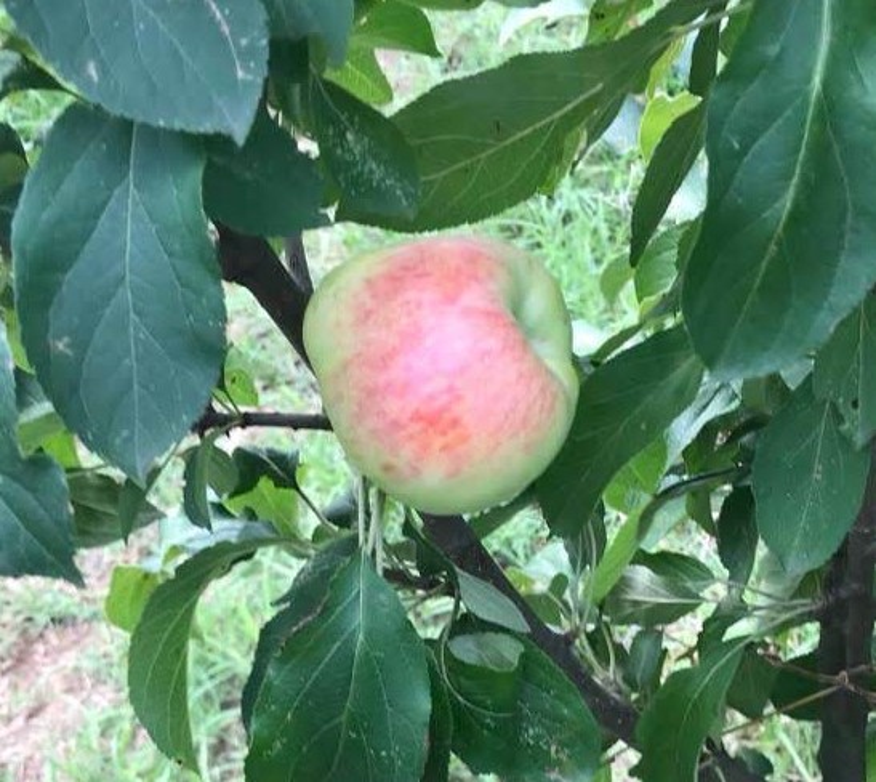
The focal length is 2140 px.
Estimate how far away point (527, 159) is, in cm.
61.7
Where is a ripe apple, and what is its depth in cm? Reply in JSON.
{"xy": [446, 369], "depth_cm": 56.6}
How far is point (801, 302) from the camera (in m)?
0.512
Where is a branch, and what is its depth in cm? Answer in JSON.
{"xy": [265, 282], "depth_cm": 59.9}
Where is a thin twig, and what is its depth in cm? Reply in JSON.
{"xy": [261, 420], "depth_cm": 66.6}
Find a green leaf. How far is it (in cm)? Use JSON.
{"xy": [119, 286], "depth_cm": 50.7}
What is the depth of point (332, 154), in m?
0.549
